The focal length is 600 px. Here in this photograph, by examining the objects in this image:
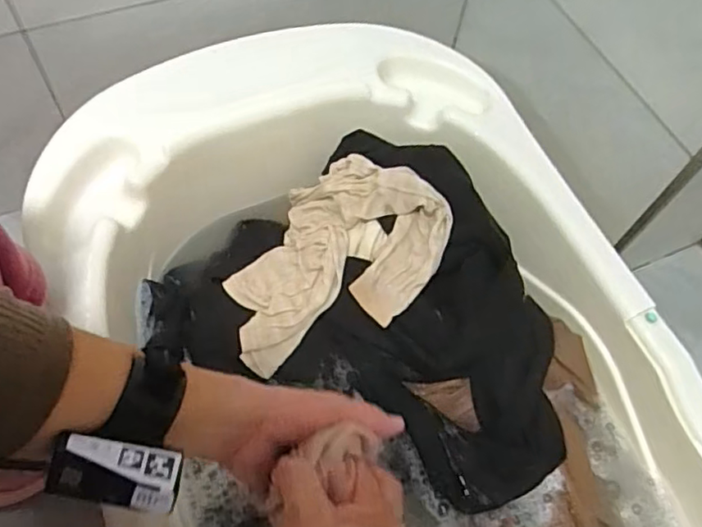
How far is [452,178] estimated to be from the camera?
0.637 meters

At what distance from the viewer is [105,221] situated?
0.574 m

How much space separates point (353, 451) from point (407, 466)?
0.194 metres

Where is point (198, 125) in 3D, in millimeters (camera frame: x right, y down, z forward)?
(-158, -143, 618)

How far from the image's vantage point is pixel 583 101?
69.2cm

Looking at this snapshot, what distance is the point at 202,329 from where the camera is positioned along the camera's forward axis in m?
0.606

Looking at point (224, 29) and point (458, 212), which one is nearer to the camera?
point (458, 212)

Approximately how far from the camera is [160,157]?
1.979 ft

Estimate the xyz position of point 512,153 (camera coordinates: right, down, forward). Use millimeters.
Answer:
(176, -120, 660)

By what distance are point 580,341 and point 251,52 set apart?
0.475 metres

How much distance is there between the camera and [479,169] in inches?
26.94

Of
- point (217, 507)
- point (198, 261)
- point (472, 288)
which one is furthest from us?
point (198, 261)

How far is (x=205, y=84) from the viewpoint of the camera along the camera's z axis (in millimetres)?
641

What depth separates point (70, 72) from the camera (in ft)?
2.114

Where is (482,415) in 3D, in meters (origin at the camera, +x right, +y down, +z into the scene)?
(0.128, 0.148, 0.587)

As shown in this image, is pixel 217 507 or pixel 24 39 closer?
pixel 217 507

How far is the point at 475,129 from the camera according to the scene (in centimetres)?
67.2

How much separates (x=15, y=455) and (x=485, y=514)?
0.420m

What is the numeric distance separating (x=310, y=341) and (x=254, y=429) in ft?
0.648

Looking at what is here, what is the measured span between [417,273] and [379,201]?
0.086 meters

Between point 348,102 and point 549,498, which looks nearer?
point 549,498

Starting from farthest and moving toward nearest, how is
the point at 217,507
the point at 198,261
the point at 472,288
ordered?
the point at 198,261, the point at 472,288, the point at 217,507

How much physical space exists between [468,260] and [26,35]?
1.661 ft
